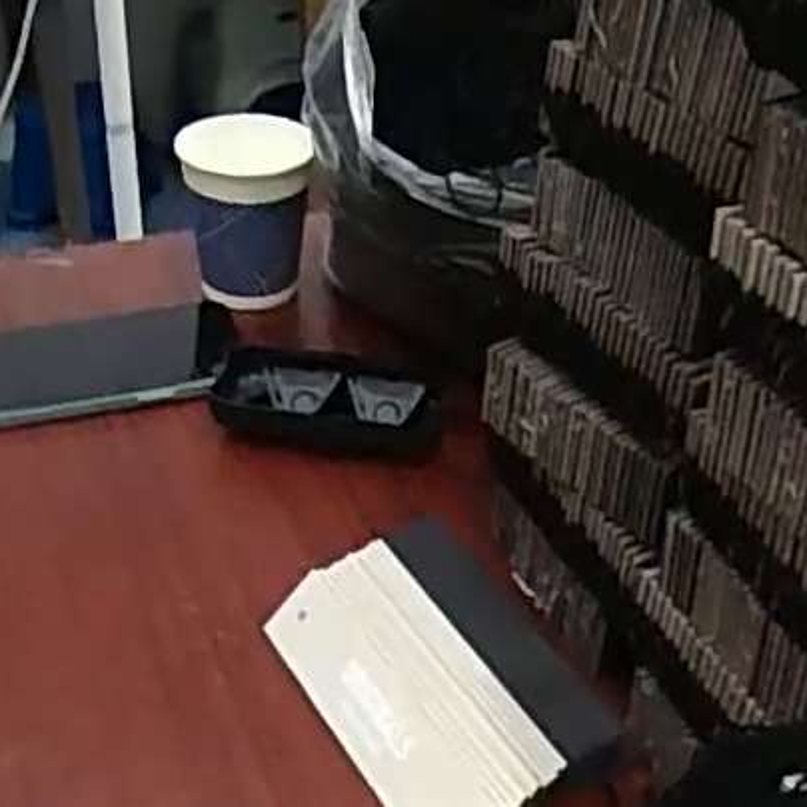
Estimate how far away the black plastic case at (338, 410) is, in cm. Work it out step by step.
Edges: (210, 389), (441, 415)
Real size ≈ 11.0 cm
Apparent size = sqrt((441 - 210)^2 + (415 - 389)^2) = 232 px
Focal length ≈ 1280 px
Distance from the camera = focal length * real size / apparent size = 1280 * 11.0 / 232 = 60.7 cm
